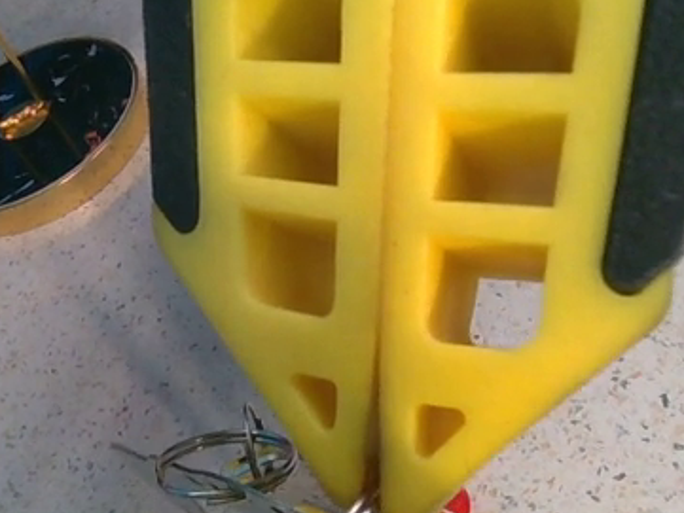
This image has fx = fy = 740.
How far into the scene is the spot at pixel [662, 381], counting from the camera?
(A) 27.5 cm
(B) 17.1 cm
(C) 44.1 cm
A
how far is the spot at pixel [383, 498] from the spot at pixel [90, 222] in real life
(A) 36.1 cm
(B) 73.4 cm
A
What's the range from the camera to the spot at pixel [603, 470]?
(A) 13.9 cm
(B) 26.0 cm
B
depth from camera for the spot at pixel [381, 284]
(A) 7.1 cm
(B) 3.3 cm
A
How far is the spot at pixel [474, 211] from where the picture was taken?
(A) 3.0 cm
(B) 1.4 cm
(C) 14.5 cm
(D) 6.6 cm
D
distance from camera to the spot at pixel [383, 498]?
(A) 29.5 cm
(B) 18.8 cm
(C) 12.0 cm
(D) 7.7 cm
D
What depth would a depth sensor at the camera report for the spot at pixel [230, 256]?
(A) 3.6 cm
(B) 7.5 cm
B
